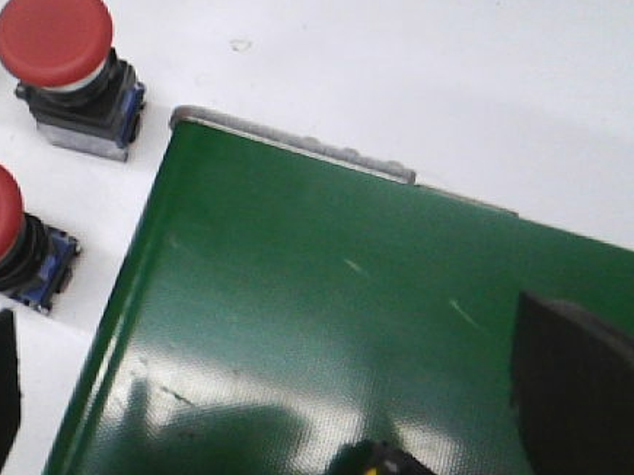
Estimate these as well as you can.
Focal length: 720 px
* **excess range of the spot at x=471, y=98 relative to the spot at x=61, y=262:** 5.1 centimeters.
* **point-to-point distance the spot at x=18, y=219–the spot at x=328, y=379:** 10.3 centimeters.
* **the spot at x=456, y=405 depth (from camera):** 21.0 centimeters.
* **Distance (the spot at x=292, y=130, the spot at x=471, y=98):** 7.9 centimeters.
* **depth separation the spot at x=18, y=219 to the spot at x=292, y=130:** 9.2 centimeters.
